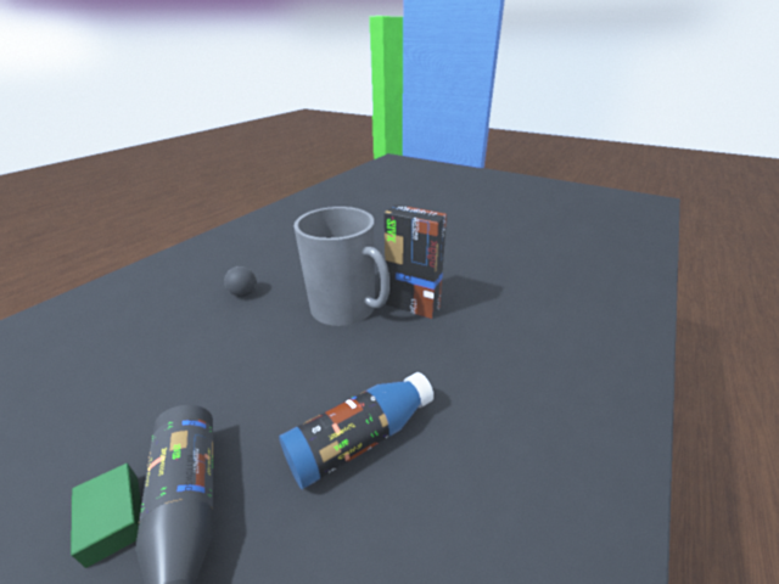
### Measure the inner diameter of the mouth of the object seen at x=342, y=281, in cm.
8.6cm.

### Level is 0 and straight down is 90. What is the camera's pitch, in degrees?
34°.

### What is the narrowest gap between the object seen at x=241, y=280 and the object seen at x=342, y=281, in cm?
8.2cm.

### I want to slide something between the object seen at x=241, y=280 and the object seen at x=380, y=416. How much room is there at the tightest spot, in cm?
25.5cm.

